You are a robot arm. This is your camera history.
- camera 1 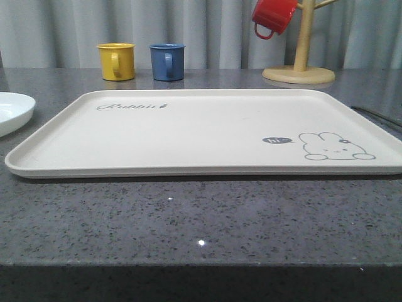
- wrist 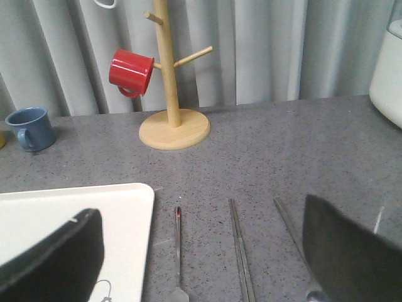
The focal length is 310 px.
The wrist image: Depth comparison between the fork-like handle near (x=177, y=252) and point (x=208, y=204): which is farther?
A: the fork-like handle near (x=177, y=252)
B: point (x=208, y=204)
B
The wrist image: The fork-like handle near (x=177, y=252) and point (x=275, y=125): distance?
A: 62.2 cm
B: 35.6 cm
B
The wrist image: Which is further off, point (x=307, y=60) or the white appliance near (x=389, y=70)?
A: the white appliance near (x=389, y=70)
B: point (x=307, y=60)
B
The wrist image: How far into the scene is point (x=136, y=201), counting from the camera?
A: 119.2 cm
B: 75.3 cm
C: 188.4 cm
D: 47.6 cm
D
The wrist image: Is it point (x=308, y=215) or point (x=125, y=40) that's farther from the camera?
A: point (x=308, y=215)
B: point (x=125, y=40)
B
